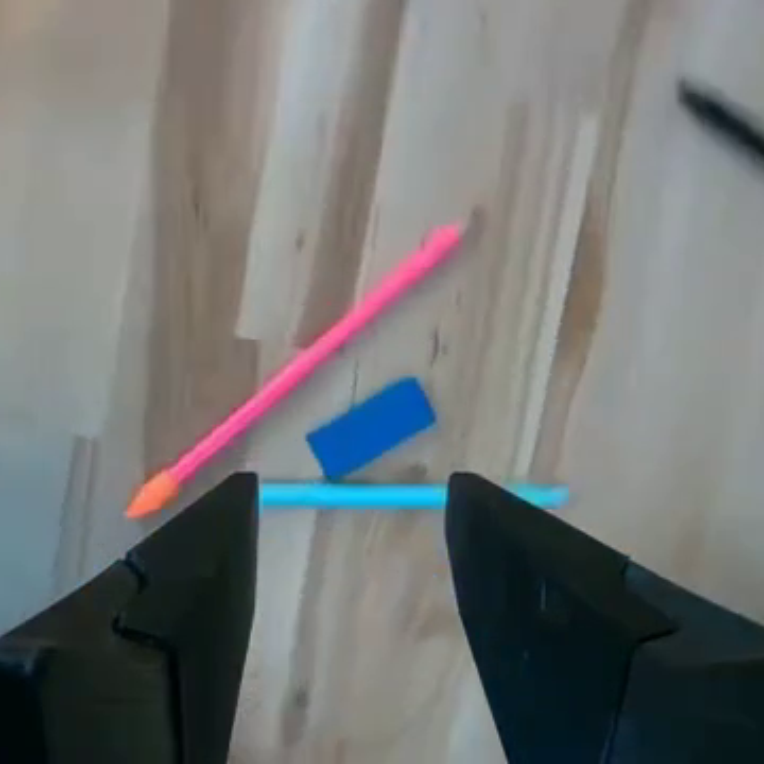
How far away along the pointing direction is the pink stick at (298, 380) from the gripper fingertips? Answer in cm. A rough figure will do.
16
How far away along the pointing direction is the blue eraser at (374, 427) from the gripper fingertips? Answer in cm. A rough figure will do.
16
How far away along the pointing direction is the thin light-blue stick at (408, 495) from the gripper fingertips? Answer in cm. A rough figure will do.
16
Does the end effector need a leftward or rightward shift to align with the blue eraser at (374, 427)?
right
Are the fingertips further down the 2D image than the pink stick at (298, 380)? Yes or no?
Yes
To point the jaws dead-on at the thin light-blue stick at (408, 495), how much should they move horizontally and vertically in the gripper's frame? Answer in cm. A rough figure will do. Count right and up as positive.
3, -8
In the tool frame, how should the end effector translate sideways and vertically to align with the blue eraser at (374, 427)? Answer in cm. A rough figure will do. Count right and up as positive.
2, -6
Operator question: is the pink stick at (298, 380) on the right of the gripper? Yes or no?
No
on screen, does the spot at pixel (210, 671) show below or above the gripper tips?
Below
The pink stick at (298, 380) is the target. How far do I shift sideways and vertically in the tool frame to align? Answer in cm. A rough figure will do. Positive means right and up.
-1, -4
